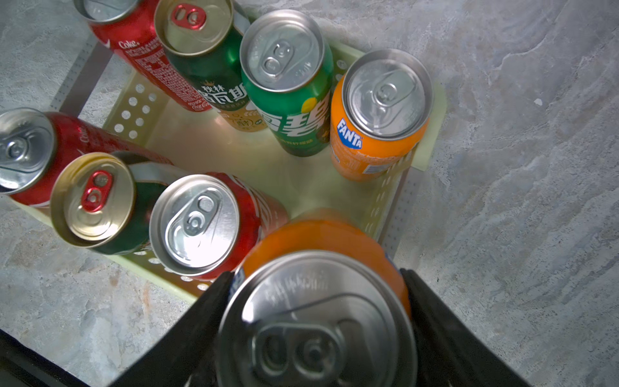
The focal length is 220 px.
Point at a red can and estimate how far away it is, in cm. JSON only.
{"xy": [121, 20], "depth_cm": 15.7}
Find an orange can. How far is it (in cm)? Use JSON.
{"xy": [381, 104], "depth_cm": 13.6}
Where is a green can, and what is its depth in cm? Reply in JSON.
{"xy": [287, 57], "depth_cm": 14.3}
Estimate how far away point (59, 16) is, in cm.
31.5
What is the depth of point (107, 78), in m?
0.289
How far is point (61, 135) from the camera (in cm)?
14.5
